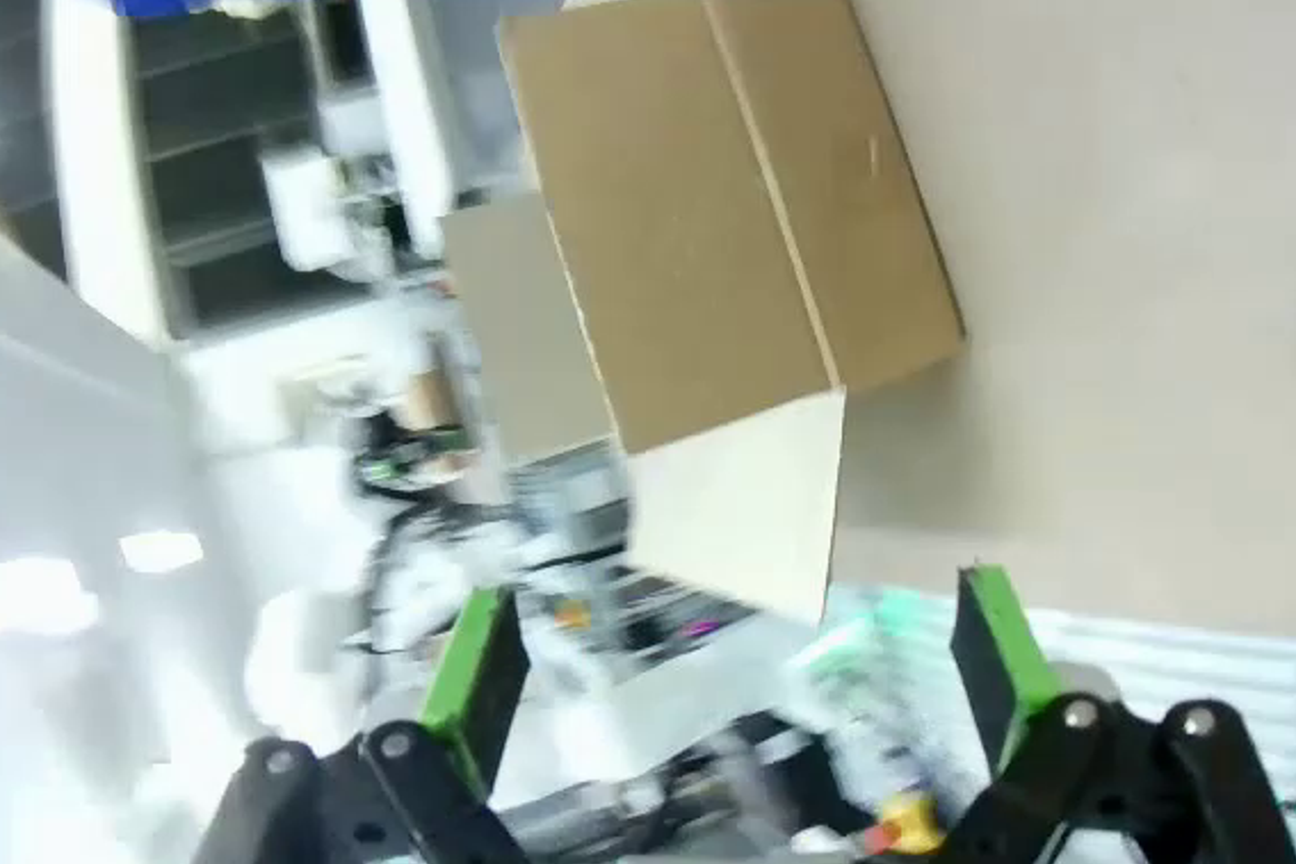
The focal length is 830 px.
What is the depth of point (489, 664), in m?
0.121
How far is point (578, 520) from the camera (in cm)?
247.0
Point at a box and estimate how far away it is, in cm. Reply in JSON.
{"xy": [738, 242], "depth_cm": 45.0}
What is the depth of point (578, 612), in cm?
243.3
